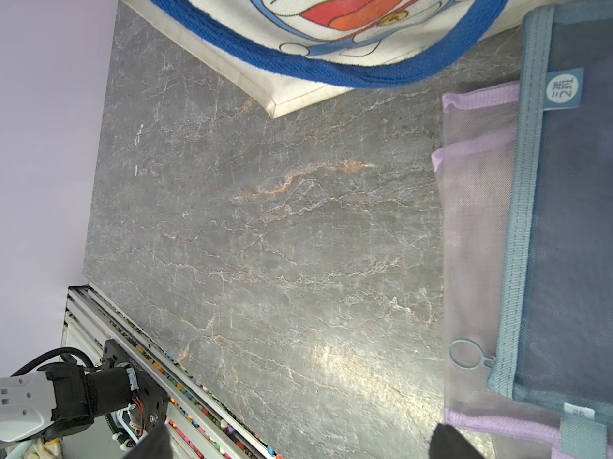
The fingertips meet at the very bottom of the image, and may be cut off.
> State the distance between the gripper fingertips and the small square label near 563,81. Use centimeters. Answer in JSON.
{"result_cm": 24.2}
